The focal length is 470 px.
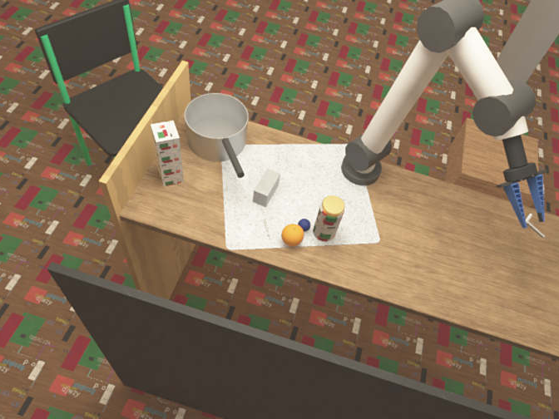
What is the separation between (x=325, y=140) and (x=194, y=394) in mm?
1718

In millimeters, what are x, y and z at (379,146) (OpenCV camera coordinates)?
(305, -191, 1430)

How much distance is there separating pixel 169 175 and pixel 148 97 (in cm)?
104.2

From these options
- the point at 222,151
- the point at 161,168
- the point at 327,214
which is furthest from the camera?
the point at 222,151

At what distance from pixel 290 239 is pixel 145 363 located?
695mm

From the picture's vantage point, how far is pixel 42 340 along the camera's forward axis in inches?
82.80

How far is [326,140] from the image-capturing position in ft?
9.64

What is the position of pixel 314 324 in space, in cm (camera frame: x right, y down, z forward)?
(16.5, 55.0, 226.0)

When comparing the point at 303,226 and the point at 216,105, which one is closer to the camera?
the point at 303,226

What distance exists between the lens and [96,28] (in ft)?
6.96

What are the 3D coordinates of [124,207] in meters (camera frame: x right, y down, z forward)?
(-0.458, -0.006, 1.429)

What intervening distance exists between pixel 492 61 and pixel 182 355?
1134 millimetres

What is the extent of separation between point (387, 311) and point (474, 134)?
1182 millimetres

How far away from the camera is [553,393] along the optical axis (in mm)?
2182

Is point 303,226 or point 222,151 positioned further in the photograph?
point 222,151

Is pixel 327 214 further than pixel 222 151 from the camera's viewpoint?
No

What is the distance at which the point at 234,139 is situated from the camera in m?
1.49

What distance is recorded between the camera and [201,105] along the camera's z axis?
1.59 m

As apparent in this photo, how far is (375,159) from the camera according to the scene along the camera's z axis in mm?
1471

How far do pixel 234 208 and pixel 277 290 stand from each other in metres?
0.97

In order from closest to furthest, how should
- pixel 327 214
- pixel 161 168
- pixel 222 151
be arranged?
1. pixel 327 214
2. pixel 161 168
3. pixel 222 151

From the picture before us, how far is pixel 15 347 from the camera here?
2078 millimetres

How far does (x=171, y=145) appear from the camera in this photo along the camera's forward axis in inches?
53.05
